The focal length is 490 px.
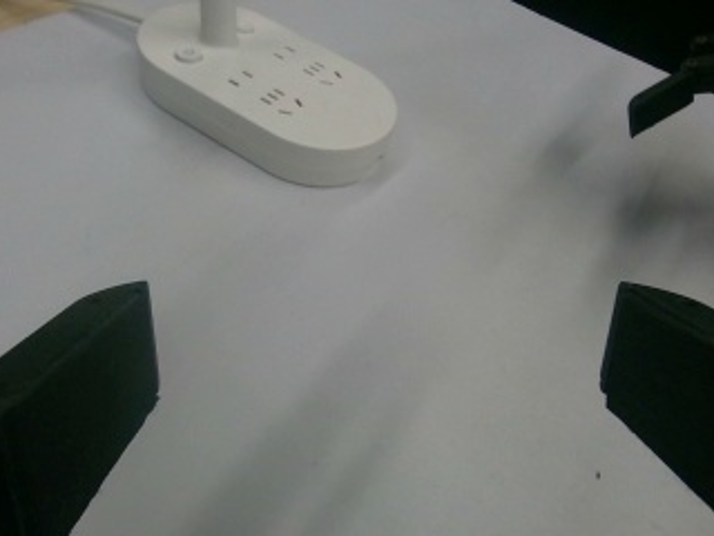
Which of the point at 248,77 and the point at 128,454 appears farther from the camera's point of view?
the point at 248,77

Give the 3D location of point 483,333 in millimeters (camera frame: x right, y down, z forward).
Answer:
(66, 35, 257)

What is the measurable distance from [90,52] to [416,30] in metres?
0.268

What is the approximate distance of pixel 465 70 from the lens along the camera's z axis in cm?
41.1

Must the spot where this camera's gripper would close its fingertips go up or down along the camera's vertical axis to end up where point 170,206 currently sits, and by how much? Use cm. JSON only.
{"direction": "up", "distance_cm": 4.1}

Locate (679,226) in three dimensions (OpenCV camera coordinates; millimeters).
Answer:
(224, -29, 346)

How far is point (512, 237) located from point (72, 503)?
0.918 feet

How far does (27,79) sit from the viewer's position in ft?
0.967

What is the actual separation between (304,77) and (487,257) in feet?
0.522

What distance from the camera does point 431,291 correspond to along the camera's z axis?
0.266 m

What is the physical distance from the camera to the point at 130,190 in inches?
10.26

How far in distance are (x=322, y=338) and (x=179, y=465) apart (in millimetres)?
83

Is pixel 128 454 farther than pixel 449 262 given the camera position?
No

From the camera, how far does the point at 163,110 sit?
0.303 meters

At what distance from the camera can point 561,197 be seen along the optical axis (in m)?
0.337

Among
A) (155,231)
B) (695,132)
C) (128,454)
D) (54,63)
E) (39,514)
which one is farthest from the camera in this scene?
(695,132)

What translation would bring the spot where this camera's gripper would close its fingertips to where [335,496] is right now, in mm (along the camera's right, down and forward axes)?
(-13, 85, 80)

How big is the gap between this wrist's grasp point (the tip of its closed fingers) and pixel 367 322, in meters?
0.133

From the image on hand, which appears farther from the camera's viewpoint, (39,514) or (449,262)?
(449,262)

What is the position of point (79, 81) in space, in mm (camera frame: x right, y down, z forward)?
(-179, -120, 303)

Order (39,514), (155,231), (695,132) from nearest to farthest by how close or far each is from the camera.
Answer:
(39,514)
(155,231)
(695,132)

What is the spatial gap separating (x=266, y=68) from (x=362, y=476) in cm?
24.2

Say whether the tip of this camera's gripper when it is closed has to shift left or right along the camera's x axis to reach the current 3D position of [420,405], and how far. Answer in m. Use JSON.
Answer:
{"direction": "right", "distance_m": 0.025}

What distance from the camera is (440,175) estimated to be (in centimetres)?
32.4

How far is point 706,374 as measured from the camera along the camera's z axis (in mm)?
72

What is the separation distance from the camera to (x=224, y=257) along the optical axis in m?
0.249

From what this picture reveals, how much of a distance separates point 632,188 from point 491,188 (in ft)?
0.380
